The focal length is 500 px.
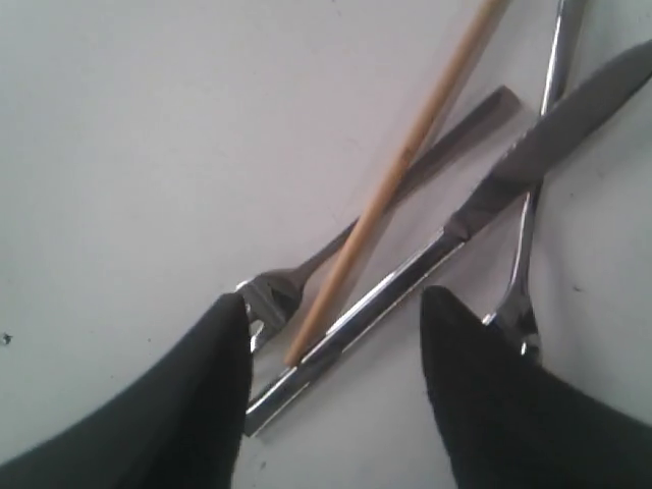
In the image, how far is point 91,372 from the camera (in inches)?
7.83

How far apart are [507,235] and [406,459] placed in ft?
0.30

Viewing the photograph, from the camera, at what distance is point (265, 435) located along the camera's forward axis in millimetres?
190

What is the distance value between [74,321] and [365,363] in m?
0.12

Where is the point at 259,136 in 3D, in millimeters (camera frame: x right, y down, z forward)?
(-27, -36, 208)

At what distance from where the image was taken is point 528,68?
202 mm

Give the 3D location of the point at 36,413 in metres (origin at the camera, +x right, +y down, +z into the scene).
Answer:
(-0.113, 0.074, 0.198)

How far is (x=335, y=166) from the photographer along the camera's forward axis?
20.2 centimetres

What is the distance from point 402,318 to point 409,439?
4.4 centimetres

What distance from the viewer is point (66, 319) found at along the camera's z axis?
0.663 feet

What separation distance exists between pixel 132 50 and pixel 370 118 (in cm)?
10.6

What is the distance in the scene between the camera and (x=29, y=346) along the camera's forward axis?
202mm

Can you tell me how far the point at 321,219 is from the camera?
0.20m

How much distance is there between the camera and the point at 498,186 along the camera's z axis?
19.5 centimetres

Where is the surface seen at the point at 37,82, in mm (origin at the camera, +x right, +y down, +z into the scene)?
(-124, -61, 219)

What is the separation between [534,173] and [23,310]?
209 millimetres

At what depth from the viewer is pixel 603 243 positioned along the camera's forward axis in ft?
0.62

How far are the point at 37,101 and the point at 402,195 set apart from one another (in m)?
0.16
